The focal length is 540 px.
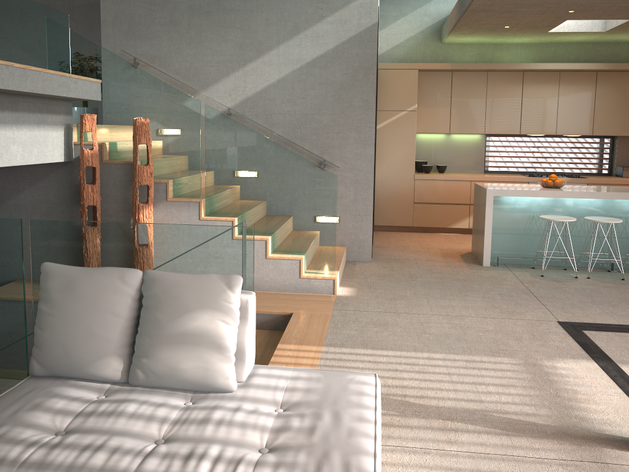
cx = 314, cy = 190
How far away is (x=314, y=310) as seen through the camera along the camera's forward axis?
4.62 m

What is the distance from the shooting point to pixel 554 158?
875 cm

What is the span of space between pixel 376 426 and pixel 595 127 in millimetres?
7479

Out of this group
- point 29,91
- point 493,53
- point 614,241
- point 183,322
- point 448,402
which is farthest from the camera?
point 493,53

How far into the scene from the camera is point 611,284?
18.3ft

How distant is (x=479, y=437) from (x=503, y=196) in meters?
3.89

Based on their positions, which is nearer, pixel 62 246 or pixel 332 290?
pixel 62 246

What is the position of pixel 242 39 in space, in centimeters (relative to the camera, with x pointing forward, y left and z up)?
(634, 84, 176)

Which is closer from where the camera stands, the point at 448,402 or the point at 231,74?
the point at 448,402

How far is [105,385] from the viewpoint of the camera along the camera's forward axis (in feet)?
7.83

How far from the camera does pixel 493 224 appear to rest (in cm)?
638

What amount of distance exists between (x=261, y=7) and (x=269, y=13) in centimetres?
12

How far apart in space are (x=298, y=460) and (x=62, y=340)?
121 cm

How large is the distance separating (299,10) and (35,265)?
4.21m

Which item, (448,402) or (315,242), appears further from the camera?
(315,242)

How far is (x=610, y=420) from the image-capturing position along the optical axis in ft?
9.48

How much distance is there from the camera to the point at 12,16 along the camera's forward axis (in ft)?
13.7

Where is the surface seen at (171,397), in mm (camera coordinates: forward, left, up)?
(2282, 603, -872)

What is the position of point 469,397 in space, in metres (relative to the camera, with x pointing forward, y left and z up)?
(3.12, -0.89, -1.19)

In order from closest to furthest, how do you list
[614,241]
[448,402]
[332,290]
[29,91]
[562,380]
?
1. [448,402]
2. [562,380]
3. [29,91]
4. [332,290]
5. [614,241]

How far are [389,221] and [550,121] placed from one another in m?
2.84

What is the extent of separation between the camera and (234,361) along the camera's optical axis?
235cm

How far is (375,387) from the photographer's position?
7.91ft
